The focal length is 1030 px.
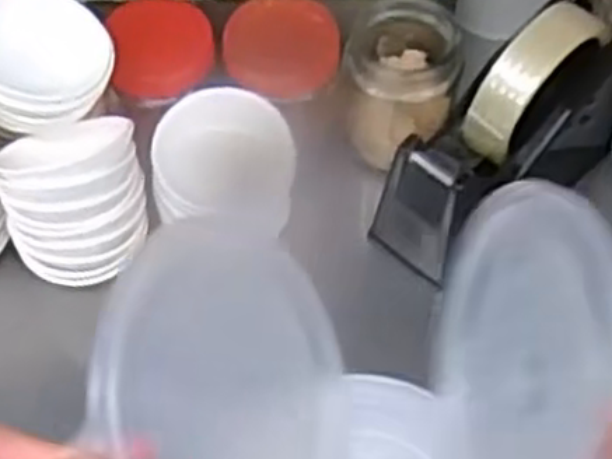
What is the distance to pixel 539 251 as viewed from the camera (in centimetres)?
35.9

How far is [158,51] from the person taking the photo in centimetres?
56.7

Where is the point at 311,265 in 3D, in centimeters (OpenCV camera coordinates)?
(0.3, 2.3, 65.4)

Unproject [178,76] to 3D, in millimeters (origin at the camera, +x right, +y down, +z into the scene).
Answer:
(-70, -84, 568)

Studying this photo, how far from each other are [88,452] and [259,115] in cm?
27.0

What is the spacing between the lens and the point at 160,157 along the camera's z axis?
21.52 inches

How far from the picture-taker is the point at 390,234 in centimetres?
58.3

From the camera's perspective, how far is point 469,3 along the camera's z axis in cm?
63.4

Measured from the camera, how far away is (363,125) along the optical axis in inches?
23.59

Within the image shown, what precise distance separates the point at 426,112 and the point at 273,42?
0.327 ft

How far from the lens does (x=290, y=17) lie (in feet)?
1.898

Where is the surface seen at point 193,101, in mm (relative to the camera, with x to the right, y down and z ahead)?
(-60, -68, 548)

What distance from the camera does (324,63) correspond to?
1.889 feet

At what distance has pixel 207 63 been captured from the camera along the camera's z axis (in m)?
0.576
